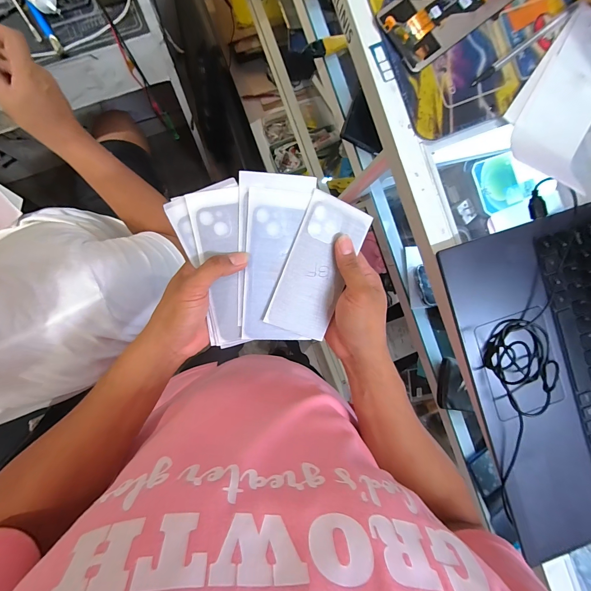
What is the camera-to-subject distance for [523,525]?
330mm

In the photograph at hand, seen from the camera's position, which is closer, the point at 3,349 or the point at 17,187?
the point at 3,349

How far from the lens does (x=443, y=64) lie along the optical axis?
0.310 metres

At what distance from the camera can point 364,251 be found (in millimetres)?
780

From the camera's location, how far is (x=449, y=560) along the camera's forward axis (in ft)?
0.595

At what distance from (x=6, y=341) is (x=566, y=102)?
0.673 metres

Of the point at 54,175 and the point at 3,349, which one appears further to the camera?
the point at 54,175

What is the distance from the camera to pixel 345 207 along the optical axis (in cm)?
32.6

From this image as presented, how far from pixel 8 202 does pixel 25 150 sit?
79.9 cm

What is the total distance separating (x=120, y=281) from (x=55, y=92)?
30.3cm

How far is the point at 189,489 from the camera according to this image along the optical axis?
18.1cm

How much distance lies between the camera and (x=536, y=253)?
32.0 centimetres

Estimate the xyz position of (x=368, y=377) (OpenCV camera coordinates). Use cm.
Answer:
(8.0, 9.1, 33.2)

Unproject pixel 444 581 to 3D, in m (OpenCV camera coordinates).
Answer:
(0.083, 0.160, 0.170)

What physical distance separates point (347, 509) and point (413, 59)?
0.399 m

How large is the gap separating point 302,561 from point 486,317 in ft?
0.916

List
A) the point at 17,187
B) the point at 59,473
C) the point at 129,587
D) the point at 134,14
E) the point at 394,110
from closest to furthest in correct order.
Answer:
1. the point at 129,587
2. the point at 59,473
3. the point at 394,110
4. the point at 134,14
5. the point at 17,187

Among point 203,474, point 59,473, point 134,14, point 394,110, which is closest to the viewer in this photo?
point 203,474

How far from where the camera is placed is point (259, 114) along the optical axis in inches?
39.23

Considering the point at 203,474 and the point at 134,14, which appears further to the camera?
the point at 134,14

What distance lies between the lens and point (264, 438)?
0.241 meters

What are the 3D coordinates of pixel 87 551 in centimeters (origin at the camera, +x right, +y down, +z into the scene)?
(-10.9, 13.3, 15.1)

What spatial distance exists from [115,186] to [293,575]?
0.599 metres
